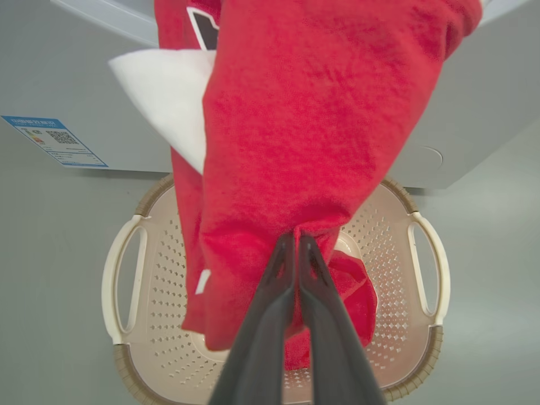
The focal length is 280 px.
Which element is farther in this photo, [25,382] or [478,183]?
[478,183]

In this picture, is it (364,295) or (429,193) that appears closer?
(364,295)

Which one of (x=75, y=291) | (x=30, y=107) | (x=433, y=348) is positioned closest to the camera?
(x=433, y=348)

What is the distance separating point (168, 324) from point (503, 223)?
1.649 feet

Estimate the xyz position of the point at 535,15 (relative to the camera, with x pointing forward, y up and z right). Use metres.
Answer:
(0.154, 0.125, 0.176)

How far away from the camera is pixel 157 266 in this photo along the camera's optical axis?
29.6cm

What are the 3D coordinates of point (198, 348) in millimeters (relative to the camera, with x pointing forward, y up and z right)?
(321, -164, -79)

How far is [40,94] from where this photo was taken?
0.26m

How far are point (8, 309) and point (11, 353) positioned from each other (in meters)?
0.05

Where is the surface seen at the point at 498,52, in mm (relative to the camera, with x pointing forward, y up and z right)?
(182, 114, 171)

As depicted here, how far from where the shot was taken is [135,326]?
0.827 feet

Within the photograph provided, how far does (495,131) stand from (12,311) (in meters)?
0.60

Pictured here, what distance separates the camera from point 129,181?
1.390 feet

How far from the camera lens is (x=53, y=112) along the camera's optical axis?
288mm

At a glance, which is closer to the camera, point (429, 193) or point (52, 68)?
point (52, 68)

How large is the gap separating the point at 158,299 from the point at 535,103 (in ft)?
1.36

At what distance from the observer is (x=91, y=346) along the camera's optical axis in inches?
13.43

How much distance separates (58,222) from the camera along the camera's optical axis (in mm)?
400

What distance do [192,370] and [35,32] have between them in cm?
31.4

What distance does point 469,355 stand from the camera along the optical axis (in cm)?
33.0

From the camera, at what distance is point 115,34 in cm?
20.1

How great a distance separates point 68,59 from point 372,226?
1.030 feet

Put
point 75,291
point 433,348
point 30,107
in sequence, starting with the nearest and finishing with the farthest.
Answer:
point 433,348, point 30,107, point 75,291
